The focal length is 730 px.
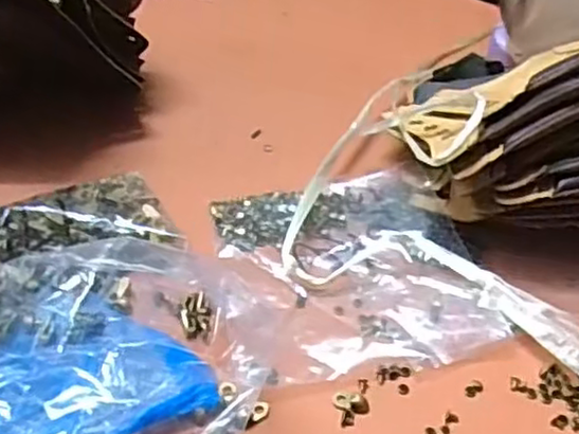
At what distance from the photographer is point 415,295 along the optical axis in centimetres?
40.2

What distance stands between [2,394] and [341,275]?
0.610 ft

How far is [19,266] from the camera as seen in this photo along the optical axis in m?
0.418

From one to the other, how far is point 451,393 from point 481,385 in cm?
1.6

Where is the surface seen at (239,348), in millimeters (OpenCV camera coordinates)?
(-26, 69, 378)

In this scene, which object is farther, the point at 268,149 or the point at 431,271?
the point at 268,149

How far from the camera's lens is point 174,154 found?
20.71 inches

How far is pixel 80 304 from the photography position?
404 millimetres

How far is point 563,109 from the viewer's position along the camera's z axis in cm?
38.2

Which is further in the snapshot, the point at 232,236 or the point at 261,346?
the point at 232,236

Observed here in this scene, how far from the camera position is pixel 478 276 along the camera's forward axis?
39.0 cm

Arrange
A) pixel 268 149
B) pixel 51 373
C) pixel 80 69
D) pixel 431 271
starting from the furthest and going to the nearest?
pixel 80 69 → pixel 268 149 → pixel 431 271 → pixel 51 373

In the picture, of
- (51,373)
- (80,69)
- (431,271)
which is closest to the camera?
(51,373)

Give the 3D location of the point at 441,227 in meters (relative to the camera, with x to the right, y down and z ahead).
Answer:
(0.094, 0.006, 0.443)

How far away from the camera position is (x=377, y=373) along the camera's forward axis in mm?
365

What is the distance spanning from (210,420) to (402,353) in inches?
4.10

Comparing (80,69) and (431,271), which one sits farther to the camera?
(80,69)

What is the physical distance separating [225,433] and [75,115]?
1.481ft

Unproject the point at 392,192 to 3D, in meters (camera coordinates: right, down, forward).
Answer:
(0.067, -0.016, 0.470)

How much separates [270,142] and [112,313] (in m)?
0.187

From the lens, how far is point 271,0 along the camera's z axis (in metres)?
0.721

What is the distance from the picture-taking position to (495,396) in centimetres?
35.2

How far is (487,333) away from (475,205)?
81 millimetres
